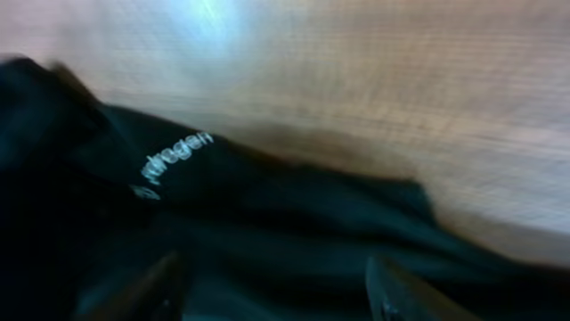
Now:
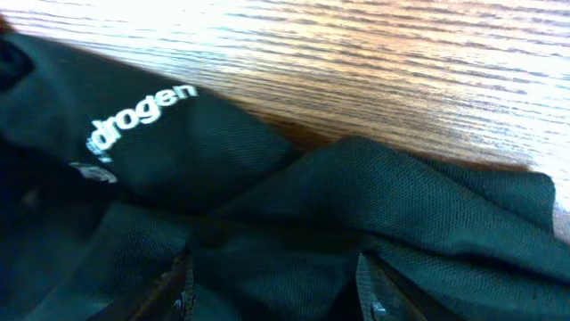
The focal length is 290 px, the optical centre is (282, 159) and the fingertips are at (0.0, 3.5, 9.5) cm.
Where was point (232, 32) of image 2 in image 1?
[233, 101]
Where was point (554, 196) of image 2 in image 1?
[430, 193]
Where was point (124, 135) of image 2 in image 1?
[168, 167]
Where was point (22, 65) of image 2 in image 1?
[101, 123]
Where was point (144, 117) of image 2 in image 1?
[182, 155]
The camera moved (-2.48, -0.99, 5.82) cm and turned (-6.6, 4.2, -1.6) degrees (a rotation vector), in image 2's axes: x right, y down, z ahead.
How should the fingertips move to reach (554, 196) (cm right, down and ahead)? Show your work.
Match in image 1: (430, 193)
Lens distortion: small
With the camera's turn undone = (430, 193) rotated by (6.6, -4.2, 1.6) degrees = (403, 163)
Disparity in x = 403 − 554 = -151 px
Pixels from centre = 403 − 282 = 121 px
Depth = (focal length × move right − pixels from centre × move ahead) / disparity = (290 × (-2.48) − 121 × 5.82) / (-151) = (-719.2 − 704.22) / (-151) = -1423.42 / (-151) = 9.4 cm
Right of the camera = (x − centre x) × depth / focal length = (554 − 282) × 9.4 / 290 = 8.8 cm
Down from the camera = (y − centre y) × depth / focal length = (196 − 159) × 9.4 / 290 = 1.2 cm
From the fingertips = (right, down, depth) − fingertips = (8.8, 1.2, 9.4) − (0.0, 3.5, 9.5) = (8.8, -2.3, -0.1) cm
Between the fingers? no
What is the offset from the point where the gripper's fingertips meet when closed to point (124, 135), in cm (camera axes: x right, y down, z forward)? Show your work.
Match in image 1: (168, 167)
Lens distortion: small, but the parallax is too slight for a reliable depth
Depth ≈ 11.3 cm
Right of the camera = (x − centre x) × depth / focal length = (124 − 282) × 11.3 / 290 = -6.2 cm
Down from the camera = (y − centre y) × depth / focal length = (135 − 159) × 11.3 / 290 = -0.9 cm
From the fingertips = (right, down, depth) − fingertips = (-6.2, -0.9, 11.3) − (0.0, 3.5, 9.5) = (-6.2, -4.4, 1.8) cm
Between the fingers? no
